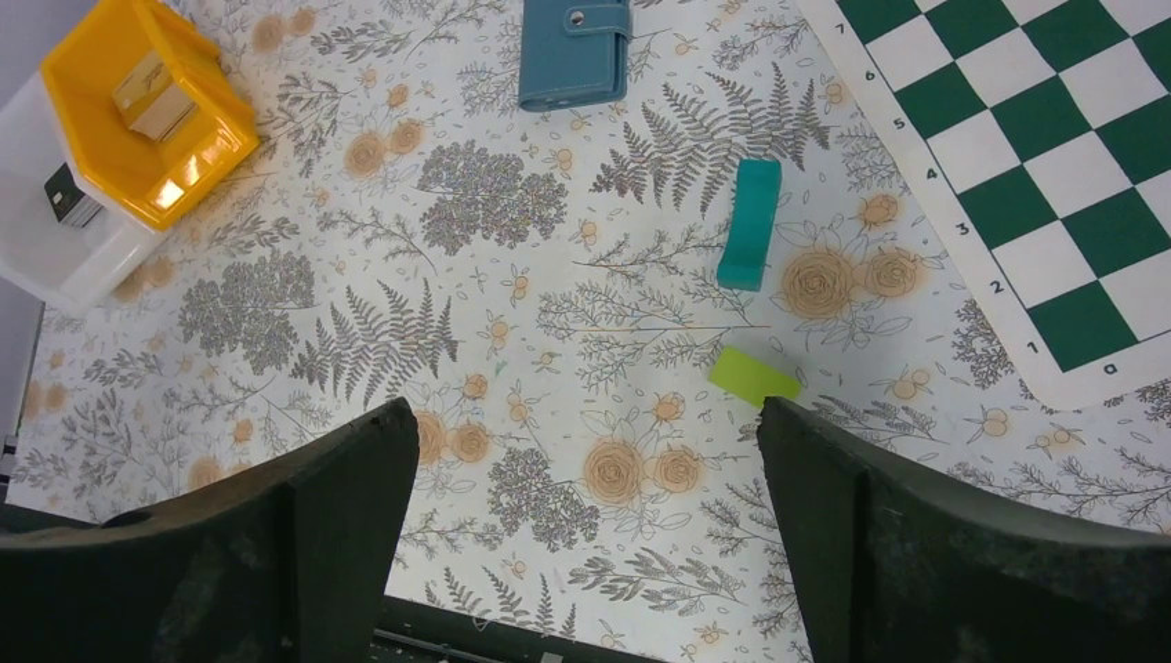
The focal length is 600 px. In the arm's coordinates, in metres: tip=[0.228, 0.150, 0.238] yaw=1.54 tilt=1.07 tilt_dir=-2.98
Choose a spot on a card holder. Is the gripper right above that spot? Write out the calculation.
Card holder: at (575, 31)
Going straight down, the gripper lands at: (722, 426)
Offset right in the image ~ -0.085 m
Offset up in the image ~ 0.270 m
Image right, in the arm's axes = (cos(yaw), sin(yaw)) = (cos(1.54), sin(1.54)) = (0.031, 1.000)
Image up, in the arm's axes = (-sin(yaw), cos(yaw)) = (-1.000, 0.031)
Move = offset right * image right + offset up * image up = -0.085 * (0.031, 1.000) + 0.270 * (-1.000, 0.031) = (-0.273, -0.077) m
New position = tip + move = (0.228, 0.150) + (-0.273, -0.077) = (-0.045, 0.073) m
Length of the move = sqrt((-0.273)**2 + (-0.077)**2) = 0.284 m
Lined up (within 0.02 m)? 0.284 >= 0.02, so no
